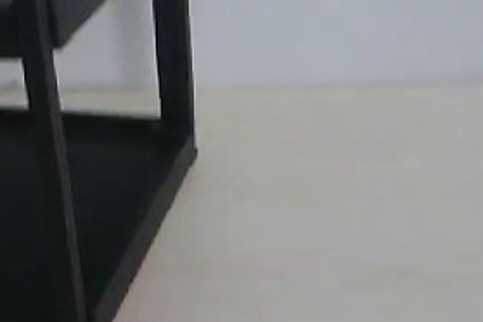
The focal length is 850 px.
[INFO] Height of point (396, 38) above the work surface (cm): 3.9
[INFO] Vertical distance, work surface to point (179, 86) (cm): 5.5
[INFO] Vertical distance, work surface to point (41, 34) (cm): 17.6
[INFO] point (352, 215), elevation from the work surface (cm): 0.0
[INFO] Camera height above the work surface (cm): 29.5
